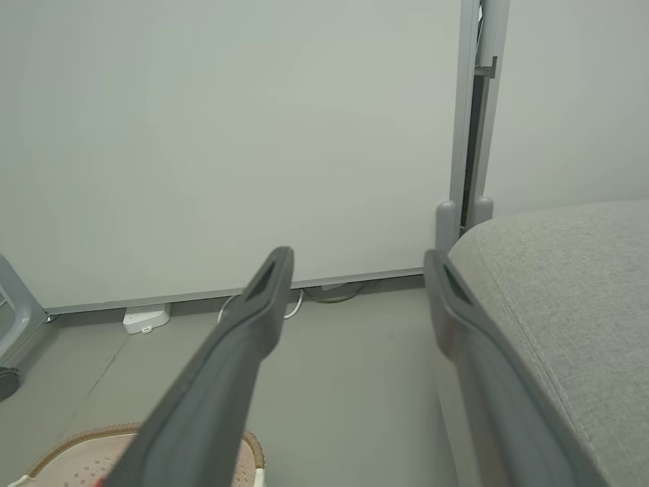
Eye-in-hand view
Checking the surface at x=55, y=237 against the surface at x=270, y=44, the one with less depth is the surface at x=270, y=44.
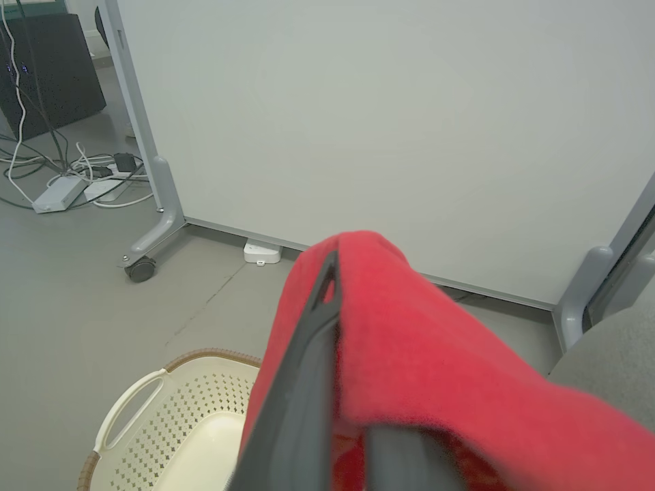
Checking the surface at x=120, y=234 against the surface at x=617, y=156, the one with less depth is the surface at x=617, y=156.
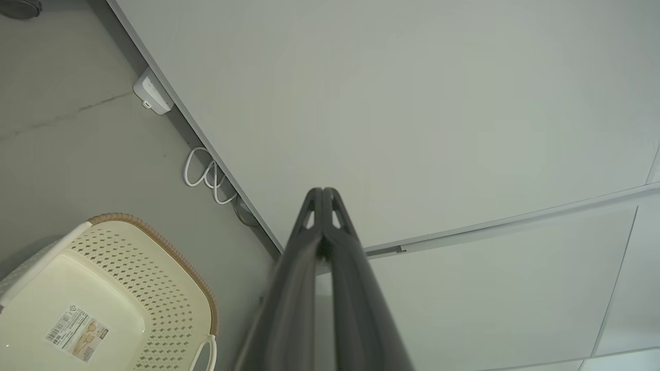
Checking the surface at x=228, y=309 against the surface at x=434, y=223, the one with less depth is the surface at x=228, y=309.
